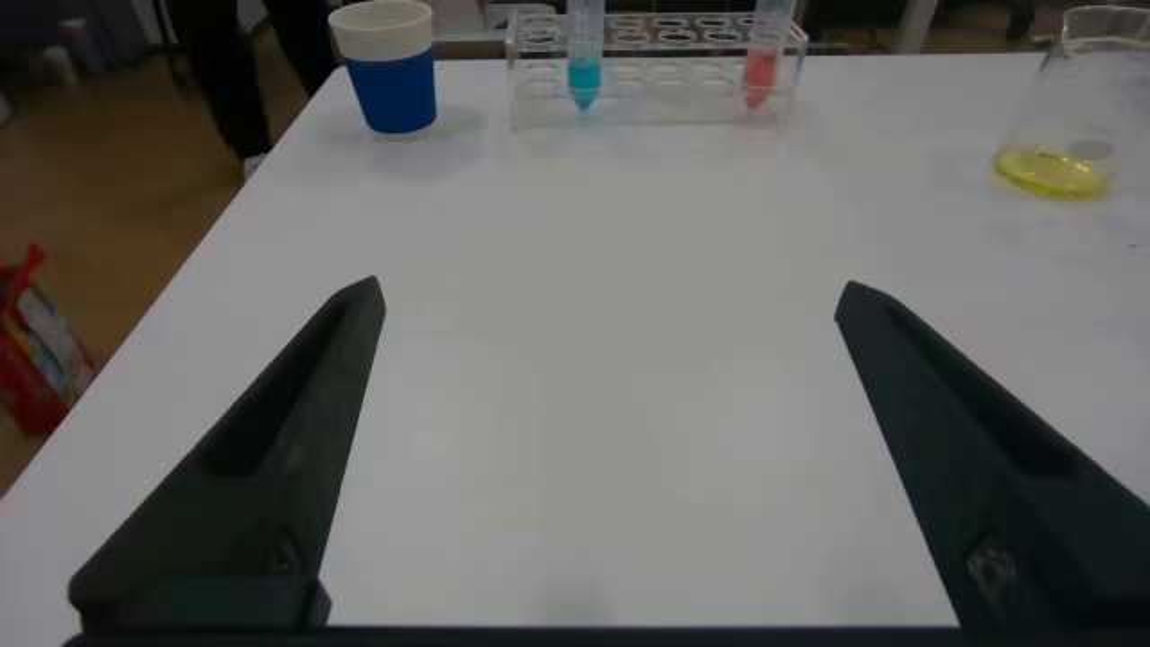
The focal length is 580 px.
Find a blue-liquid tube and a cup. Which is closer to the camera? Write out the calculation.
Blue-liquid tube: at (581, 90), depth ≈ 47.6 cm
Cup: at (389, 47), depth ≈ 42.2 cm
Comparison: 42.2 < 47.6
Closer: cup
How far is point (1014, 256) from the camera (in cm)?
36.5
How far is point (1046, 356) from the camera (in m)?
0.303
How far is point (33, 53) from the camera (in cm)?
244.2
